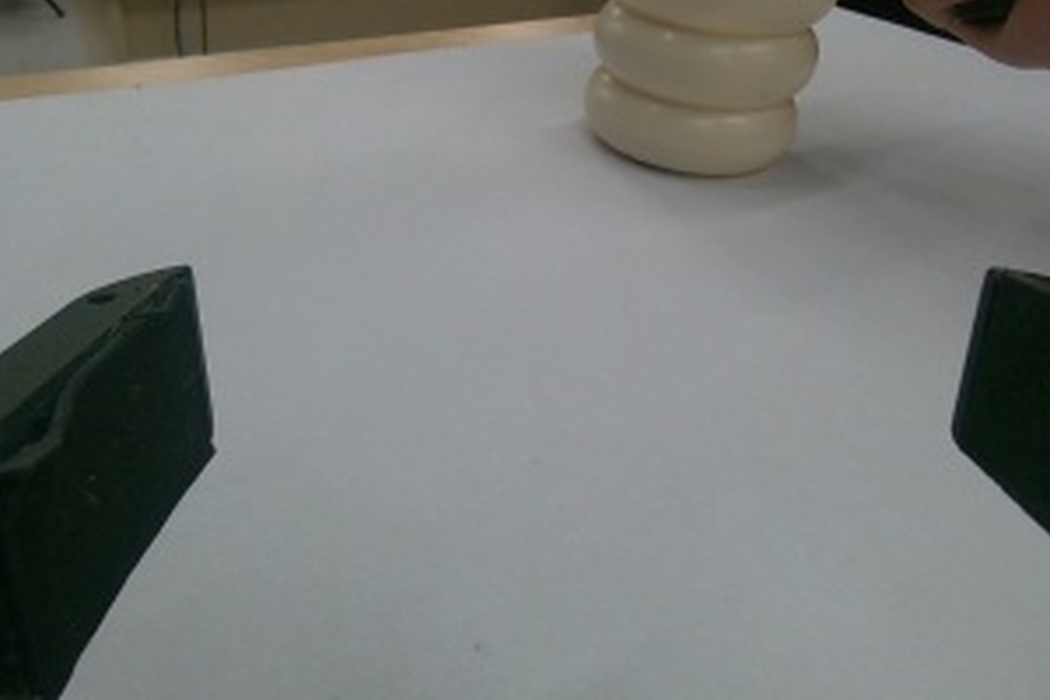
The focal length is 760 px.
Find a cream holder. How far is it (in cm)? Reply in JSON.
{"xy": [705, 36], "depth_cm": 32.1}
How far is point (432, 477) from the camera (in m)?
0.19
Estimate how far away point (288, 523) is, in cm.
17.7
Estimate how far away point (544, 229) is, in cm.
30.4
